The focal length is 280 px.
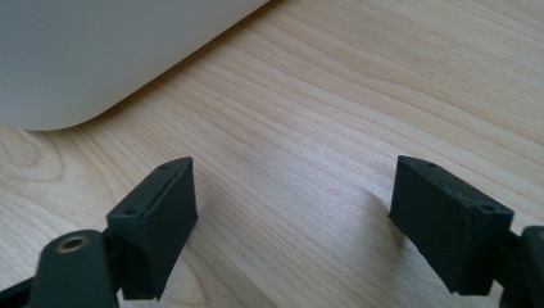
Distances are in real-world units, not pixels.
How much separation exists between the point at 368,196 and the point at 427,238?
0.034 m

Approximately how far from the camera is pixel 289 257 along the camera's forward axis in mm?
97

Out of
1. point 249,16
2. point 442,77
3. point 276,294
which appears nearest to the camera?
point 276,294

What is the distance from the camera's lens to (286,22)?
0.526ft

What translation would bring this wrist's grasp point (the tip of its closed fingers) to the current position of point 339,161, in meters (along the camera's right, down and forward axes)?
(0.020, -0.003, 0.004)

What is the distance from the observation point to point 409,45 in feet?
0.503

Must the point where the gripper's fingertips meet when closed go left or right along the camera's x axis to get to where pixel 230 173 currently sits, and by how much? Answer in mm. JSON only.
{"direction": "left", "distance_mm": 25}

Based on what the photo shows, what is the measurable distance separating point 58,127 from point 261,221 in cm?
9.1

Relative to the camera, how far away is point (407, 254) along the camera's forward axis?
9.9 cm

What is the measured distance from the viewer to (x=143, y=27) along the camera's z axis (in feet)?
0.295

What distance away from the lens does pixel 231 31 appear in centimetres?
15.6

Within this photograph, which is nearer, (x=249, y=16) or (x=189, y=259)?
(x=189, y=259)

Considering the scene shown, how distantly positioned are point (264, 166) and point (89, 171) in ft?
0.231

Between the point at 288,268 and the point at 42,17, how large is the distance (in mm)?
101

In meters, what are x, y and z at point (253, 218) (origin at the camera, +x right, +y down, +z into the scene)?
(-0.007, 0.024, 0.104)

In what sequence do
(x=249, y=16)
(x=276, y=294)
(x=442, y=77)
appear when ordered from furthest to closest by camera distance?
1. (x=249, y=16)
2. (x=442, y=77)
3. (x=276, y=294)

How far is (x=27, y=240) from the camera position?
0.097 metres

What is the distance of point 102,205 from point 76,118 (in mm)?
38

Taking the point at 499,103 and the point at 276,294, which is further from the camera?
the point at 499,103

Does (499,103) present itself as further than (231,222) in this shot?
Yes

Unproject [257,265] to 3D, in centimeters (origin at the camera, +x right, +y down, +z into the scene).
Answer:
(-0.5, 3.8, 9.6)

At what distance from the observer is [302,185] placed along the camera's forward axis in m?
0.111

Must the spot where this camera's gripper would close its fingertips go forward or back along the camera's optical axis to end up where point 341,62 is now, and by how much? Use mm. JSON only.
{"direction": "forward", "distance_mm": 33}

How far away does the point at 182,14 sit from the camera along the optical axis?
11.4 centimetres

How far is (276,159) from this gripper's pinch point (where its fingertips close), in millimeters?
9

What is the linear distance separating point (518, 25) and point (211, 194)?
0.662 feet

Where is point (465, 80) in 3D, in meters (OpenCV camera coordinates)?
(0.099, -0.038, 0.141)
